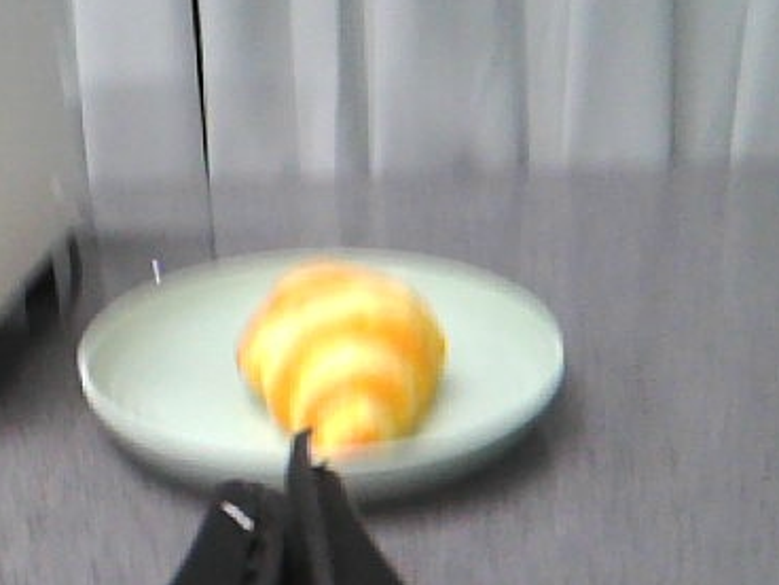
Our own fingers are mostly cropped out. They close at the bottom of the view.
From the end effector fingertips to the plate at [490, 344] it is 35.5 centimeters.
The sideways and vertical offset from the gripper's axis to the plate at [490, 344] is 9.6 centimeters to the right and 11.9 centimeters down.
